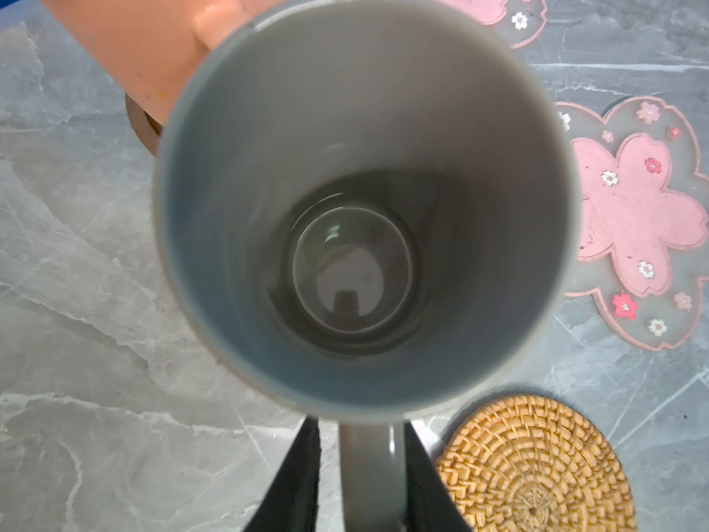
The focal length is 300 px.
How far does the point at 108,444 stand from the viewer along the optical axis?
155 millimetres

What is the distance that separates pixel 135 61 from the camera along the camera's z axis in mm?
106

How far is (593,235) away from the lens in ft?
0.597

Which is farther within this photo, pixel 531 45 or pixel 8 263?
pixel 531 45

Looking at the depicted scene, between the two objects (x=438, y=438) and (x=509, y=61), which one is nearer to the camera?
(x=509, y=61)

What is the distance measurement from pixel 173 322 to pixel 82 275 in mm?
58

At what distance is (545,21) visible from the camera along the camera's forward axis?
0.679 ft

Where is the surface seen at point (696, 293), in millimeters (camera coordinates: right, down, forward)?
(207, 16, 180)

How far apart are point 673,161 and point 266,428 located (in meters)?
0.295

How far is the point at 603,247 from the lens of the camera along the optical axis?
0.181 m

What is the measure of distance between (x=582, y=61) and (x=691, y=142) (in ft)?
0.286

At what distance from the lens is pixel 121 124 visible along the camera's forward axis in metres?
0.183

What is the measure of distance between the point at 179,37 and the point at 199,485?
0.186m

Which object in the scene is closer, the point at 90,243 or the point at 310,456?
the point at 310,456

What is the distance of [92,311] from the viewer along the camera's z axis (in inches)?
6.50

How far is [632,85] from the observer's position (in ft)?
0.663

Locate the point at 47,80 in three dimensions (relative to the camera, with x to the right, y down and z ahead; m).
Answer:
(-0.192, -0.109, 0.185)

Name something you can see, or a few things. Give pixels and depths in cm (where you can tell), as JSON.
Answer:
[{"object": "peach mug", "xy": [138, 50], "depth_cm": 10.0}, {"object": "grey mug", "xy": [356, 207]}]
